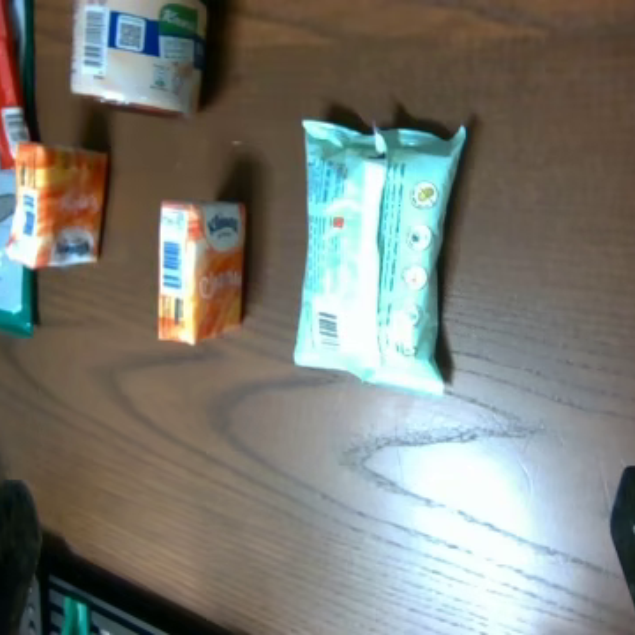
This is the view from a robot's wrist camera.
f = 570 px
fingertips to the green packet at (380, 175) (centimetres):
20.0
